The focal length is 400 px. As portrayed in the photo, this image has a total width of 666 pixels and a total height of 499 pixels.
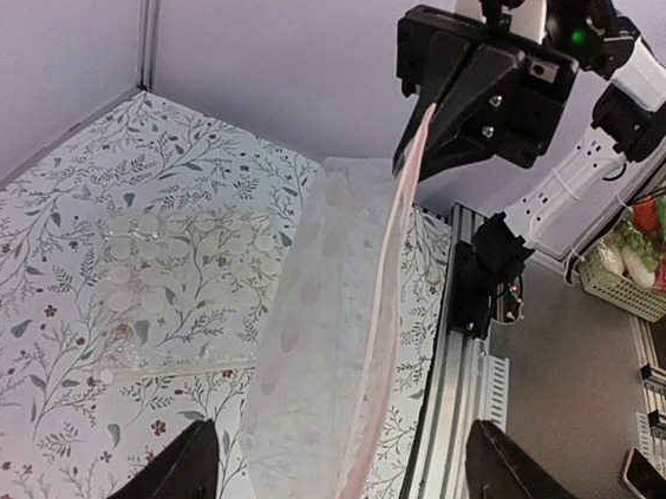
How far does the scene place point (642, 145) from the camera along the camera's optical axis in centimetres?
39.0

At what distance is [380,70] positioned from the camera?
0.66 metres

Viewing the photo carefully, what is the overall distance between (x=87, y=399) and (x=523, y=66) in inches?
19.19

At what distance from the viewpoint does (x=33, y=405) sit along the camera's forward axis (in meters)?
0.34

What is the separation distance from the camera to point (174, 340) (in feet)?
1.47

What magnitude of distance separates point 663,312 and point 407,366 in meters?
0.71

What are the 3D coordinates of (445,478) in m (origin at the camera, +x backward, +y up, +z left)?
(-0.426, -0.281, -0.136)

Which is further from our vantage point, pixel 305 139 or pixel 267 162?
pixel 305 139

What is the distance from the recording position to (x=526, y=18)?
0.17 m

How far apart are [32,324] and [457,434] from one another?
1.811 feet

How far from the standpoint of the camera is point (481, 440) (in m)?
0.08

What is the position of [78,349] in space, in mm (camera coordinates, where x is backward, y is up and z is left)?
(-397, -119, 297)

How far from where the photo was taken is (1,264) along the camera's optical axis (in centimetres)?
41.9

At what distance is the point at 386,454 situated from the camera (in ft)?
1.42

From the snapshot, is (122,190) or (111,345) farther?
(122,190)

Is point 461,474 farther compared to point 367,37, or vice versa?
point 367,37

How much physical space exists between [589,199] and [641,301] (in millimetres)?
287
